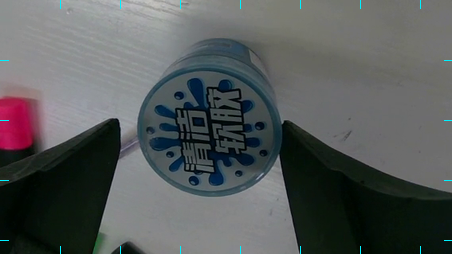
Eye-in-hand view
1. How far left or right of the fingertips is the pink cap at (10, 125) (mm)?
left: 129
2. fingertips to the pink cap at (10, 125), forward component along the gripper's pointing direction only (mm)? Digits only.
32
